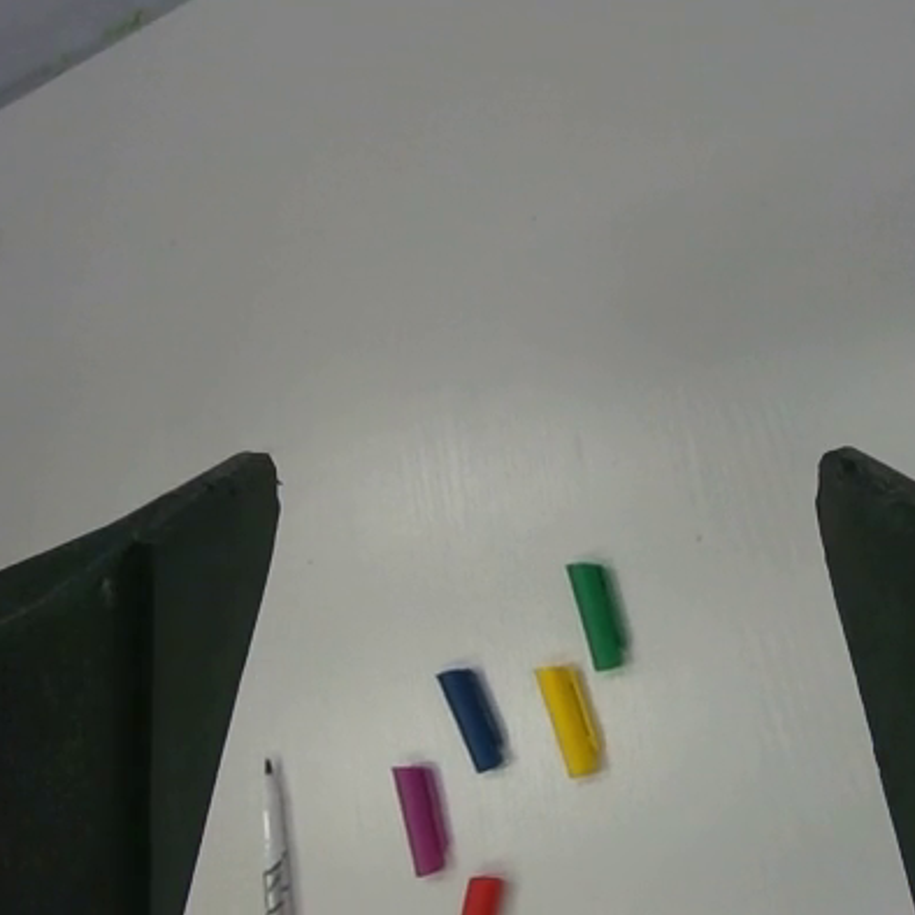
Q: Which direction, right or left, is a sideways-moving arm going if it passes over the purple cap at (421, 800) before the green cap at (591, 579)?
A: Right.
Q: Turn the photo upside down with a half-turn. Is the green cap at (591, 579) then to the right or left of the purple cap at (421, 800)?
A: Left.
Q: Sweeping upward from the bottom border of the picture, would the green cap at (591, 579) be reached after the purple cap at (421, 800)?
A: Yes.
